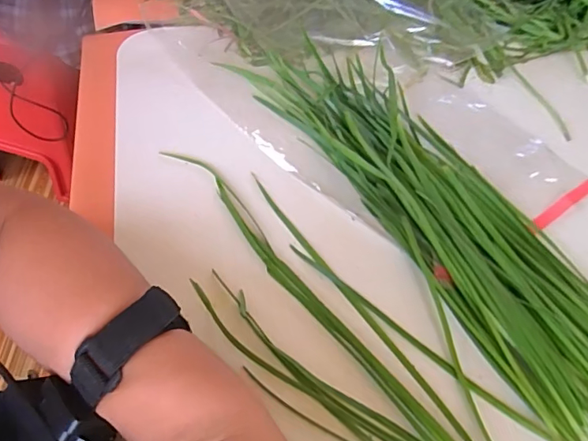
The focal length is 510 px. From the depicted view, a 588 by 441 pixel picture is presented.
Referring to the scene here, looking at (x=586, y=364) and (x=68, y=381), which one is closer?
(x=68, y=381)

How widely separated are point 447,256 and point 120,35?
382 mm

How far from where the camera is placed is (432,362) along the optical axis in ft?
1.121

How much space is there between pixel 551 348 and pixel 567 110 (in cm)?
25.9

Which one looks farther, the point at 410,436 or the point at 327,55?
the point at 327,55

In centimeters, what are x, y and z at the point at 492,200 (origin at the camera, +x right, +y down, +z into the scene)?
(14.0, -1.5, 42.4)

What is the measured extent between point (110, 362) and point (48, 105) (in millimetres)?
950

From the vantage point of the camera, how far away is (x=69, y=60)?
964 mm

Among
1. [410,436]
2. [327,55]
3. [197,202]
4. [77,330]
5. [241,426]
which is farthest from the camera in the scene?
[327,55]

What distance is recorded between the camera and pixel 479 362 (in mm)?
344

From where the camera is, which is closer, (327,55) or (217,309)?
(217,309)

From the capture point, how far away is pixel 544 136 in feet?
1.588

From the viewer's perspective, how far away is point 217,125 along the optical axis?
44.4 centimetres

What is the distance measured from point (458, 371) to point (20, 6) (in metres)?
0.943

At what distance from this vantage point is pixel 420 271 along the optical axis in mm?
378

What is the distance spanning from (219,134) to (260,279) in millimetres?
148

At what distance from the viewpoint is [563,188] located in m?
0.450

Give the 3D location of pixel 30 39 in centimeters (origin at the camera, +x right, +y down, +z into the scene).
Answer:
(-52.2, -36.0, 91.1)

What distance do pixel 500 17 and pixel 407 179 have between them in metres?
0.272

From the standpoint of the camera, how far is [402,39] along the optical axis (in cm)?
53.9

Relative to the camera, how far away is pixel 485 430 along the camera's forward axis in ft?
1.052

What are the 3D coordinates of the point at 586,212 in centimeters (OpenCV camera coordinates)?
(20.7, -0.6, 44.0)

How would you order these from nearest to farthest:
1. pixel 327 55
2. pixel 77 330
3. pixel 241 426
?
1. pixel 241 426
2. pixel 77 330
3. pixel 327 55
